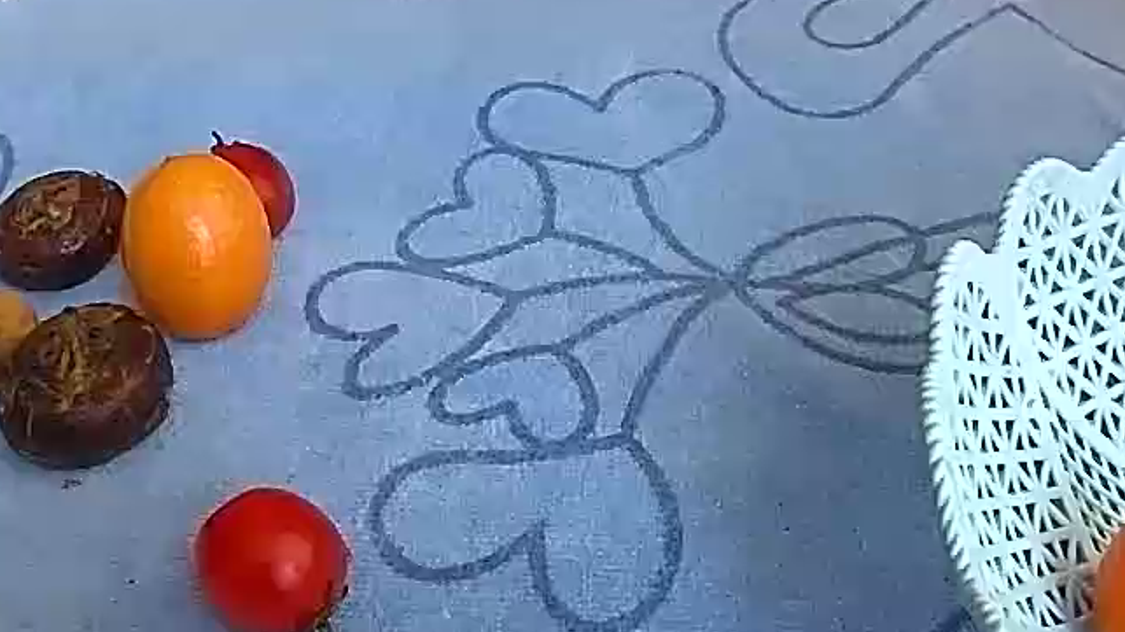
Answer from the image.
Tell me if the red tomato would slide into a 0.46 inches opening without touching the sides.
no
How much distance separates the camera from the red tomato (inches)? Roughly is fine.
The picture puts the red tomato at a depth of 7 inches.
